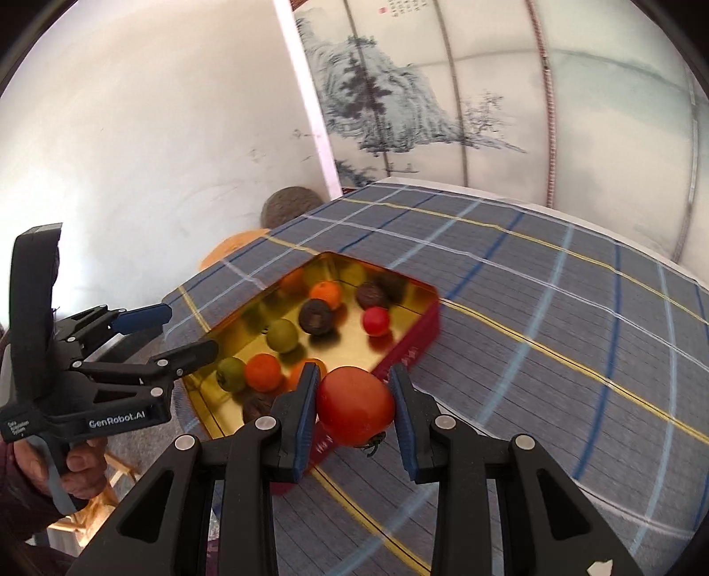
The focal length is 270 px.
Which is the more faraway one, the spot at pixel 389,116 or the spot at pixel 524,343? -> The more distant is the spot at pixel 389,116.
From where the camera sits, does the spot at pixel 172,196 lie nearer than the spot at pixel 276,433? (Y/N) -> N
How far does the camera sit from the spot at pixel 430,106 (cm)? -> Looks like 96.1 cm.
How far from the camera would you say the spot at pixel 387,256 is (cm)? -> It's 40.1 cm away.
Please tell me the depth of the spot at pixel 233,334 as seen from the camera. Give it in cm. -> The spot at pixel 233,334 sits about 29.5 cm away.
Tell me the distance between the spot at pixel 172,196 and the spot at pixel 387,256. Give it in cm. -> Straight line: 148.3 cm.
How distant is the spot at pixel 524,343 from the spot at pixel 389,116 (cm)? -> Approximately 134.6 cm.
